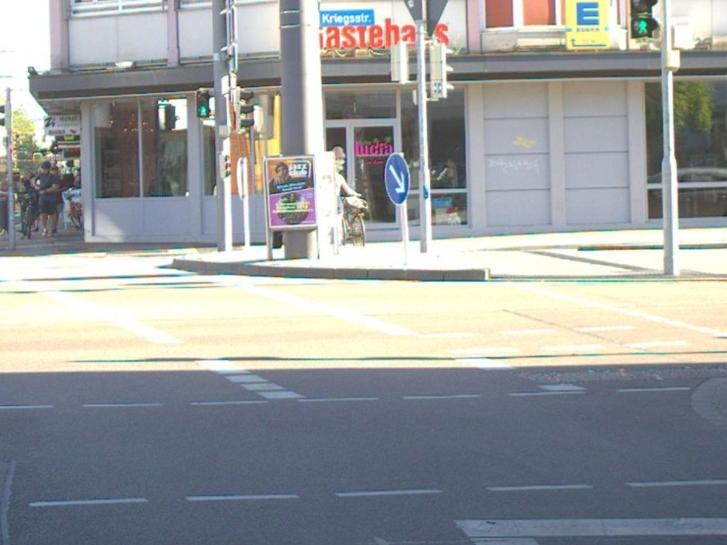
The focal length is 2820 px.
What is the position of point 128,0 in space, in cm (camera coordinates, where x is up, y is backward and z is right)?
(630, -6544, -547)

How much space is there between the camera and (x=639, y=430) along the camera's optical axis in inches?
619

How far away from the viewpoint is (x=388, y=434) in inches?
609

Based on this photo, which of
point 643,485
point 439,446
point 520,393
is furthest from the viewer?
point 520,393

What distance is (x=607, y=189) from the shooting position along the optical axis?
59.0 meters

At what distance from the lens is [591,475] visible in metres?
13.5

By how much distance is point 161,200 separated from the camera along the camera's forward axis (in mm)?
61321

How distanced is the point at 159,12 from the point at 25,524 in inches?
1933

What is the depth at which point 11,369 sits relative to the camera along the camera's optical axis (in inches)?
806

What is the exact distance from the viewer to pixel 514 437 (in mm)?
15233

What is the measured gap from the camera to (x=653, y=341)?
74.3ft

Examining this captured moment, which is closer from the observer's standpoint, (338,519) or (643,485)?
(338,519)

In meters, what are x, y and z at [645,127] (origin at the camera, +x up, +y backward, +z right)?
(3.01, -59.06, 5.88)

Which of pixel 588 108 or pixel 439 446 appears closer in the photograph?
pixel 439 446

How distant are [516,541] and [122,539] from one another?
1.56 metres

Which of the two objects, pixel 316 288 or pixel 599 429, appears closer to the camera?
pixel 599 429

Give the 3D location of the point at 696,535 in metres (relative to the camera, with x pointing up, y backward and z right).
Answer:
(-1.04, -11.31, 1.32)

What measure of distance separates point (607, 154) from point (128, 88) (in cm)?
1035

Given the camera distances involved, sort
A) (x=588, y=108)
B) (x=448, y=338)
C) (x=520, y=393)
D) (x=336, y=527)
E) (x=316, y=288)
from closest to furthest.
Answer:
(x=336, y=527), (x=520, y=393), (x=448, y=338), (x=316, y=288), (x=588, y=108)

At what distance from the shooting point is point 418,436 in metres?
15.3

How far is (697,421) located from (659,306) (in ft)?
34.2

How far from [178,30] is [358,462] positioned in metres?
46.4

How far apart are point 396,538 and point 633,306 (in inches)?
604
